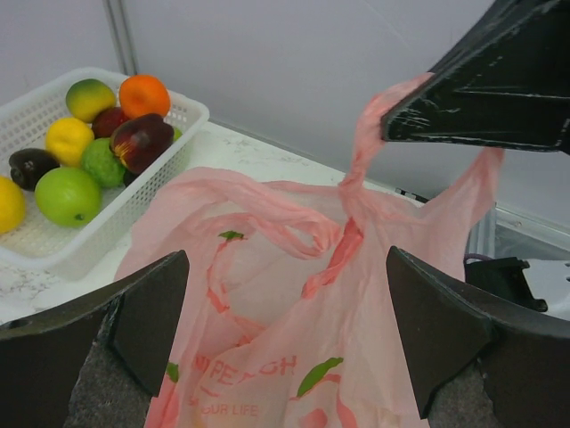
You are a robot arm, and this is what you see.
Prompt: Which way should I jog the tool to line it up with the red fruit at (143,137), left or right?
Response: left

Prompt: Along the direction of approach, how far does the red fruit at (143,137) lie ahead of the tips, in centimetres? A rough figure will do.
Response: ~30 centimetres

